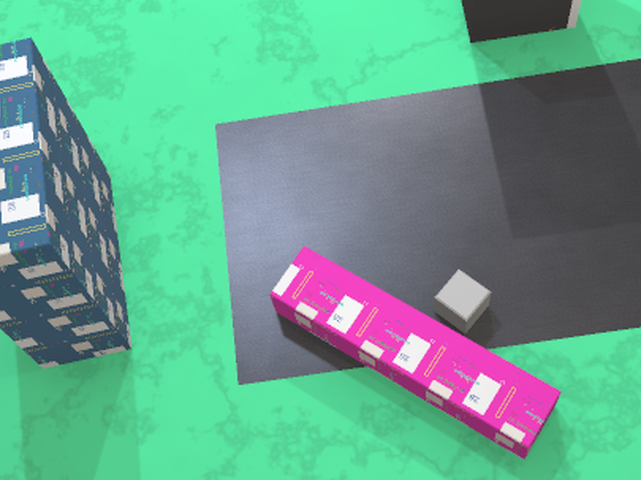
Between the point at (x=472, y=80) and the block near (x=461, y=301), the greater distance from the camera belongs to the point at (x=472, y=80).
The photo places the box near (x=415, y=352) at a depth of 71.5 cm.
Measured point to point, the block near (x=461, y=301) and the box near (x=415, y=352) are 5.3 cm apart.
Looking at the point at (x=3, y=209) and the point at (x=599, y=285), the camera sits closer to the point at (x=3, y=209).
Taking depth into account, the point at (x=35, y=138) and the point at (x=599, y=285) are 41.6 cm apart.
Measured from the camera, the farther of the point at (x=35, y=138) and the point at (x=551, y=209) is the point at (x=551, y=209).
Of the point at (x=75, y=262) and the point at (x=109, y=270), nearest the camera position is the point at (x=75, y=262).
